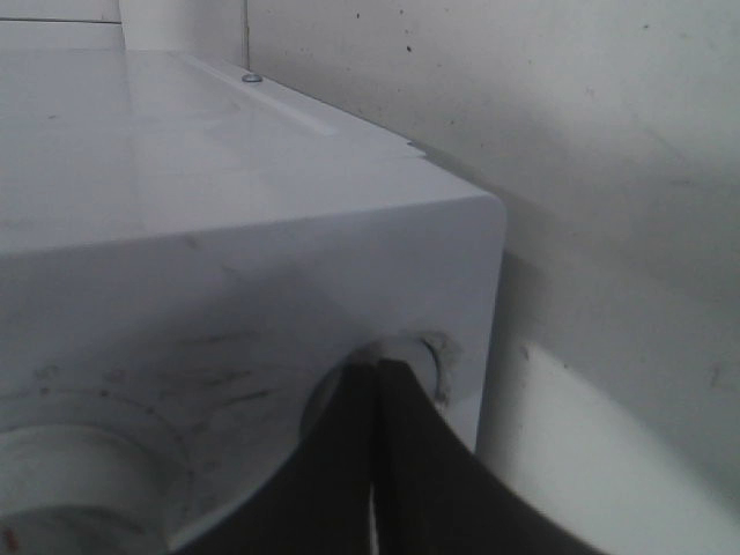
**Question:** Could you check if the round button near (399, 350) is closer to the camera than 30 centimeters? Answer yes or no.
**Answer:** Yes.

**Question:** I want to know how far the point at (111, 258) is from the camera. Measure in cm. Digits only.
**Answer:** 8.6

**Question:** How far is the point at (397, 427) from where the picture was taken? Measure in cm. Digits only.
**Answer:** 9.0

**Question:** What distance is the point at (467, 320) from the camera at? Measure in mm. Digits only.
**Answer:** 124

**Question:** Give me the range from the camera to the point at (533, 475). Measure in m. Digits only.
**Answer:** 0.150

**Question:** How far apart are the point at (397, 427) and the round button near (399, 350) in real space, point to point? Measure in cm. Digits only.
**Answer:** 2.9

